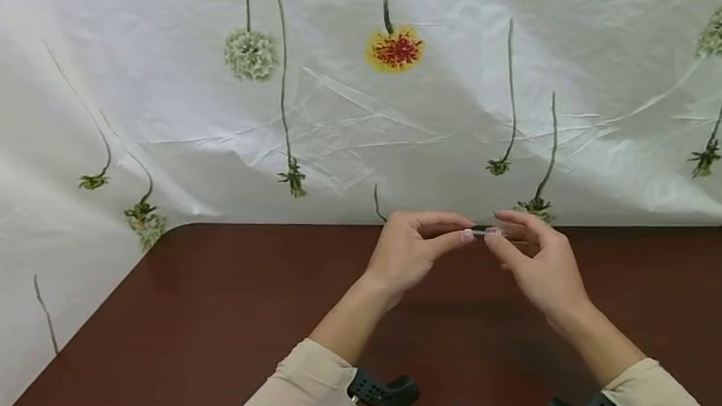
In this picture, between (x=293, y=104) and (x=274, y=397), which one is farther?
(x=293, y=104)

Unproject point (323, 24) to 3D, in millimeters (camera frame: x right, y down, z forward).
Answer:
(-45, -241, 627)

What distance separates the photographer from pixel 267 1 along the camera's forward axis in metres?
0.638

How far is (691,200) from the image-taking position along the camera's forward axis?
754mm

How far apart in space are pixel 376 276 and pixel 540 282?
16.1 centimetres

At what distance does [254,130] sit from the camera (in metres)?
0.773

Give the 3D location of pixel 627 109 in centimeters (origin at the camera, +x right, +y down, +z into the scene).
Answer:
(36.5, -14.2, 67.1)

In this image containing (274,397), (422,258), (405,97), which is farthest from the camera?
(405,97)

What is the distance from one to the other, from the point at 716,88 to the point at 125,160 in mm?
809

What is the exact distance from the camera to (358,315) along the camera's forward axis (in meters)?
0.496

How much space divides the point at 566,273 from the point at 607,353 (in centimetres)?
8.7

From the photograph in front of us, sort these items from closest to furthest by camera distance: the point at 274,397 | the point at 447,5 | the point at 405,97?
the point at 274,397 → the point at 447,5 → the point at 405,97

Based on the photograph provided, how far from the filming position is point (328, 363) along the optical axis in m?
0.470

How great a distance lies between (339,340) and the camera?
1.600 feet

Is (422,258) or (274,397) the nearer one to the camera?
(274,397)

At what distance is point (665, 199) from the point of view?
744 mm

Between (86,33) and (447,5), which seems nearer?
(447,5)

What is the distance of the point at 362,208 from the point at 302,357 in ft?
1.270

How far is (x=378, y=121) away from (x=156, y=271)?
43.3 centimetres

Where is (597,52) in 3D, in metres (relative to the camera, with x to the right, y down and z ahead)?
(0.294, -0.208, 0.611)

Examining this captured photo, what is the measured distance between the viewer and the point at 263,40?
0.680 meters

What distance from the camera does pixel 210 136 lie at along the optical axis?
78.0cm

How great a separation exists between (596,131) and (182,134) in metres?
0.595
